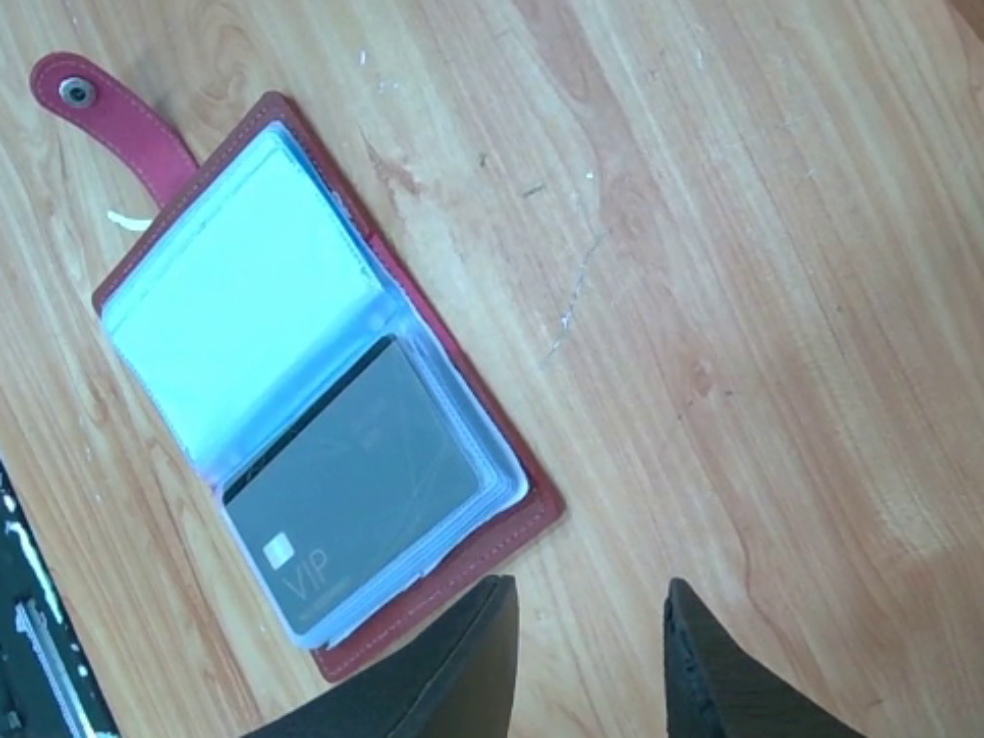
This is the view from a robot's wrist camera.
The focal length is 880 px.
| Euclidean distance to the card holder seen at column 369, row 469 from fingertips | 0.130m. |
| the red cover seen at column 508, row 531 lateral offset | 0.026m to the left. |
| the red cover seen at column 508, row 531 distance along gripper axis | 0.074m. |
